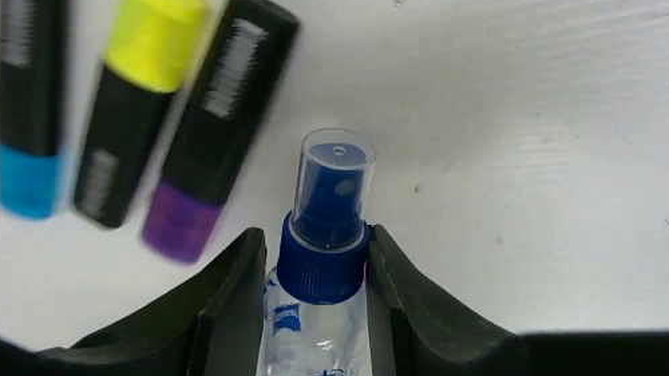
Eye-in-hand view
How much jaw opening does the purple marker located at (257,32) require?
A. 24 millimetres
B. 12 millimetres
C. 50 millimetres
A
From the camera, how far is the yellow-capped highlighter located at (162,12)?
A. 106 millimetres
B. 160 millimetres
B
